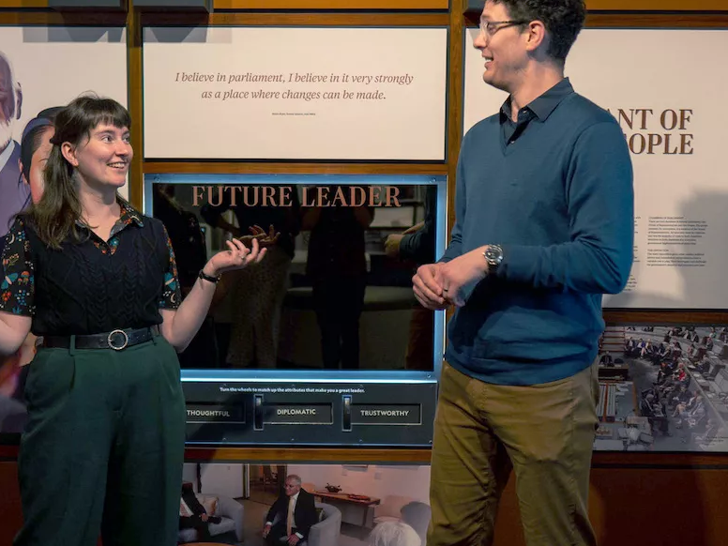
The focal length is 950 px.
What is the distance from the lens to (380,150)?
3214 millimetres

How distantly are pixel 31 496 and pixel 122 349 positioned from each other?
0.48 metres

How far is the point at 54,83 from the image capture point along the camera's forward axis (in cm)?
314

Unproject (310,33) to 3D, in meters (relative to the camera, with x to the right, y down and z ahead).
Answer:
(-0.18, -0.80, 3.17)

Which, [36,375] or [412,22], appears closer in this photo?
[36,375]

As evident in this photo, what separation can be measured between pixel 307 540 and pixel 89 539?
98 cm

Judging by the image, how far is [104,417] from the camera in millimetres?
2518

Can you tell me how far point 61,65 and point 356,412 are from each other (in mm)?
1542

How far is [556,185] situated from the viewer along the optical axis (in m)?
2.30

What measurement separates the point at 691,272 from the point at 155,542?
198cm

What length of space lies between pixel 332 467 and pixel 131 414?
0.98 metres

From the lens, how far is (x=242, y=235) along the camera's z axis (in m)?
3.28

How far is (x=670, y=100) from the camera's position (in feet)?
10.7

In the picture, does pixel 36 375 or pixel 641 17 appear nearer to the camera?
pixel 36 375

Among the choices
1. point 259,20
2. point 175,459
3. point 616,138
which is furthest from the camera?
point 259,20

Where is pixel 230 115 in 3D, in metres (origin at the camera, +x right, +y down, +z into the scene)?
(-0.45, -0.53, 3.18)

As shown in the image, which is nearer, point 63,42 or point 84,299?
point 84,299

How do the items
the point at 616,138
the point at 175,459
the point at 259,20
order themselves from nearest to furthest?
the point at 616,138 < the point at 175,459 < the point at 259,20

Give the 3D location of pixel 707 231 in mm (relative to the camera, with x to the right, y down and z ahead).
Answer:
(1158, -141, 3312)

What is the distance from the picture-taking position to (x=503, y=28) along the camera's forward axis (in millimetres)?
2370

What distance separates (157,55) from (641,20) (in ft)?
5.28

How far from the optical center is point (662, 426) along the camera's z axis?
11.1 feet

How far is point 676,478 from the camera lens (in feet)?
11.2
